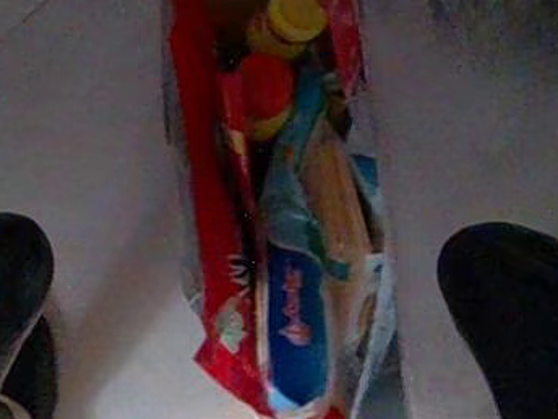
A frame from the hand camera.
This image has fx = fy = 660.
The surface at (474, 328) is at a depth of 10.1 cm.
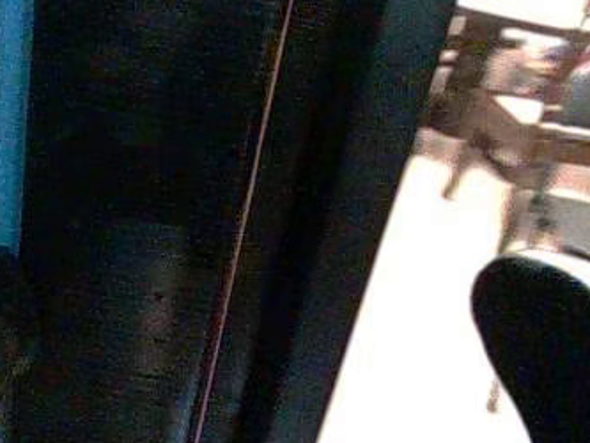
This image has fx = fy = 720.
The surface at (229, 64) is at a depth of 8.7 cm.
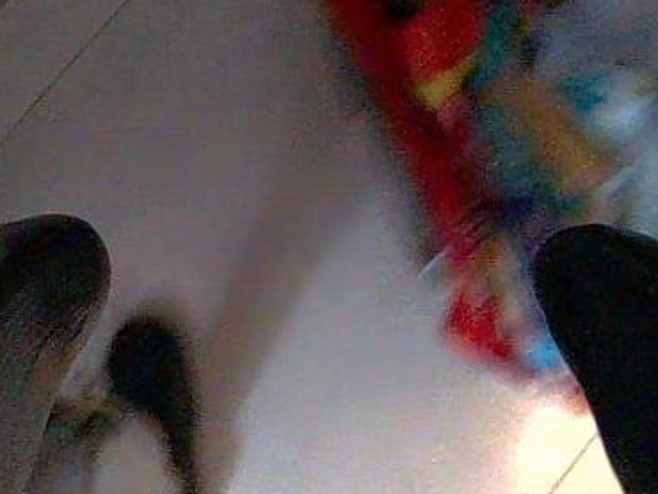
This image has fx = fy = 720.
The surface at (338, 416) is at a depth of 71.6 cm.
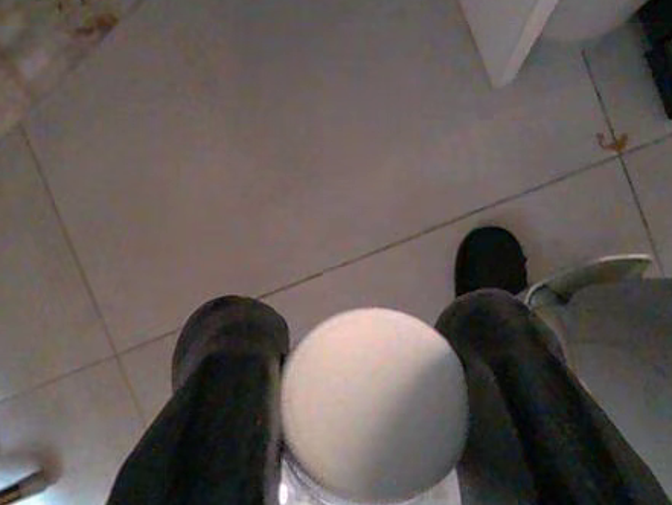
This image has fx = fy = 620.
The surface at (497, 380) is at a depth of 7.5 cm.
